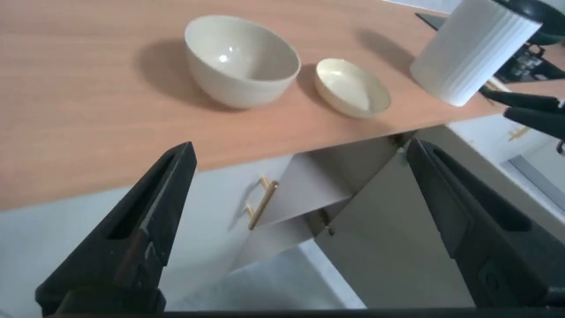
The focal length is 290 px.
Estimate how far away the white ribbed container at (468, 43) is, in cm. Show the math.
Actual size ≈ 14.1 cm
Opposite edges: (445, 20), (496, 70)
Size in the image = √((496 − 445)² + (70 − 20)²) = 71 px
Distance from the camera = focal length × actual size ÷ size in the image = 290 × 14.1 ÷ 71 = 57.6 cm
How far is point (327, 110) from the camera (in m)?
0.43
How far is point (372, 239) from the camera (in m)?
0.84
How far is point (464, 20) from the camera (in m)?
0.55
